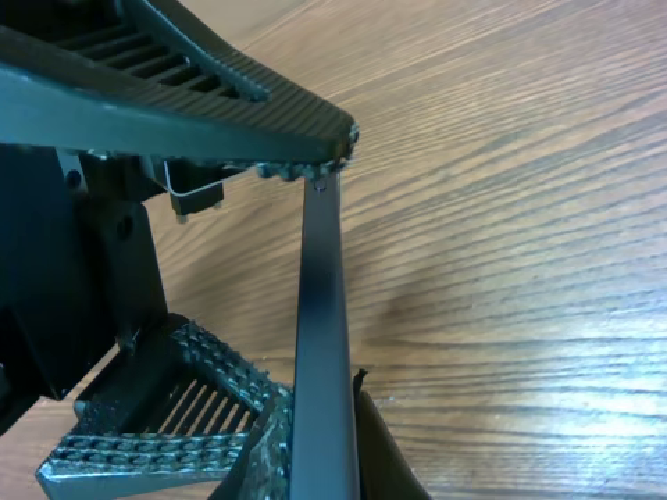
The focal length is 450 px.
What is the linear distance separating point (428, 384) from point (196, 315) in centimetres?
18.9

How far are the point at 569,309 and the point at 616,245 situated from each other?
3.9 cm

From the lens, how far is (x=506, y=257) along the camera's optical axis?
9.50 inches

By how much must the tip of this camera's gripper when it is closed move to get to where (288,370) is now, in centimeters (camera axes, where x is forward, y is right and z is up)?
(18.3, -2.8, -4.0)

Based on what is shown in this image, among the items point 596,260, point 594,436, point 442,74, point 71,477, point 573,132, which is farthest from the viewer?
point 442,74

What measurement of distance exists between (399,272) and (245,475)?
0.216m

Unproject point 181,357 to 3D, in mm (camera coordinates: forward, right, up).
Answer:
(158, -53, -38)

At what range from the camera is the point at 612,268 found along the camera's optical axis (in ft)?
0.698

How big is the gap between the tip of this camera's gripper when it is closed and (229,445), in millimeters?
51

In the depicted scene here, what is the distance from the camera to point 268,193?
0.363m

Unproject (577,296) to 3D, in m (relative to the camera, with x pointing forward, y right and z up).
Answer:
(0.215, 0.117, -0.022)

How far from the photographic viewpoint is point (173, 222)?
0.413m

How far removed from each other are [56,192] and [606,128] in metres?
0.262

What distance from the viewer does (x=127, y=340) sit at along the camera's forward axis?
15.5 cm

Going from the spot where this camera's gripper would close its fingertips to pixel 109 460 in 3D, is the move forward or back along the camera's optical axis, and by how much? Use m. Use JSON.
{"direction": "forward", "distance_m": 0.030}

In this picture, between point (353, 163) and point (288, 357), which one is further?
point (353, 163)

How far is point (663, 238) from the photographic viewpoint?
20.8 cm

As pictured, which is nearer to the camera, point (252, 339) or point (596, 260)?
point (596, 260)

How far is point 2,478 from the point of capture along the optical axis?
0.373 meters

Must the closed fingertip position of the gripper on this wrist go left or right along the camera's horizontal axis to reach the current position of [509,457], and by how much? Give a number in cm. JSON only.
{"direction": "right", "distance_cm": 7.8}

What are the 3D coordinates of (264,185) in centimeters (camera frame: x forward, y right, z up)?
(37.1, -5.6, 5.3)

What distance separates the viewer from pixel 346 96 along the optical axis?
1.213ft

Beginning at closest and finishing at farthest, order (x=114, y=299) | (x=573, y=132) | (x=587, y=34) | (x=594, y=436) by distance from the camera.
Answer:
(x=114, y=299)
(x=594, y=436)
(x=573, y=132)
(x=587, y=34)

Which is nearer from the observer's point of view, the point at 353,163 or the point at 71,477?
the point at 71,477

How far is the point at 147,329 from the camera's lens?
0.530ft

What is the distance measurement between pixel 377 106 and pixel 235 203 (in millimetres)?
140

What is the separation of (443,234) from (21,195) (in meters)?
0.212
